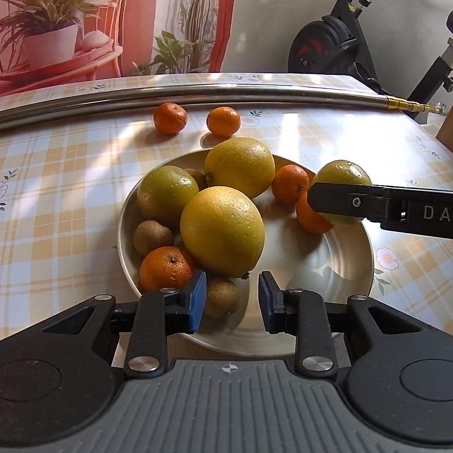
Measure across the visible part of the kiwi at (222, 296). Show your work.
Real size ≈ 2.7 cm
Edge pixels: (221, 319), (224, 277)
Size in pixels = √((224 - 221)² + (319 - 277)²) = 42 px
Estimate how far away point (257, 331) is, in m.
0.179
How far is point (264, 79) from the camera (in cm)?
51.2
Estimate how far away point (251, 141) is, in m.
0.246
